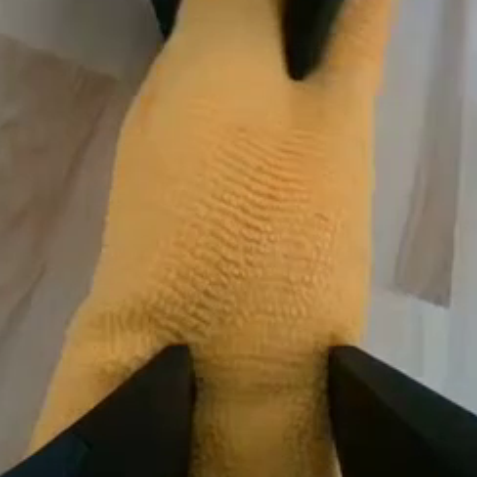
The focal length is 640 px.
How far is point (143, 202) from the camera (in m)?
0.115
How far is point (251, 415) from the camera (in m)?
0.102
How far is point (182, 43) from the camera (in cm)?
12.5
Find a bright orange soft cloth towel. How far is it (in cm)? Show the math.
Pixel: (233, 270)
Opposite edges: (105, 234), (368, 272)
Span in pixels = √((368 - 105)² + (272 - 234)²) = 266 px
Real span ≈ 4.9 cm
Depth = focal length · real span / span in pixels = 640 · 4.9 / 266 = 11.8 cm
